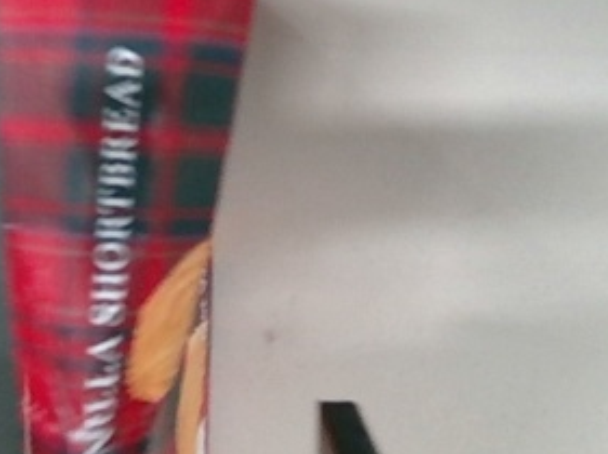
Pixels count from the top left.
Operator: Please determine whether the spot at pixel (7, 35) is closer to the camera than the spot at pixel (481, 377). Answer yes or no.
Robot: Yes.
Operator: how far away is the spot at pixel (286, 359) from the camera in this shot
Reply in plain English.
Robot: That's 24.7 centimeters.
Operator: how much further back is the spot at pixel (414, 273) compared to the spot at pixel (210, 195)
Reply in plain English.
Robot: 12.6 centimeters behind.
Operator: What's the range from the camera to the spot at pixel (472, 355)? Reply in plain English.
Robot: Maybe 25.8 centimeters.
